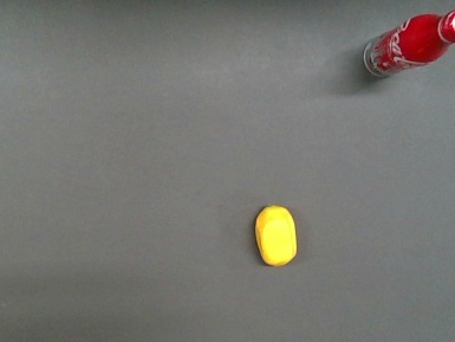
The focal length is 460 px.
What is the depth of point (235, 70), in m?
0.59
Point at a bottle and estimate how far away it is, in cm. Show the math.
Pixel: (421, 39)
Opposite edges: (411, 19), (432, 61)
Apparent size = √((432 - 411)² + (61 - 19)²) = 47 px
Actual size ≈ 4.8 cm
Depth = focal length · actual size / apparent size = 460 · 4.8 / 47 = 47.0 cm
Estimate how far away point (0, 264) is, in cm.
63.3
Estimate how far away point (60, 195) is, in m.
0.62
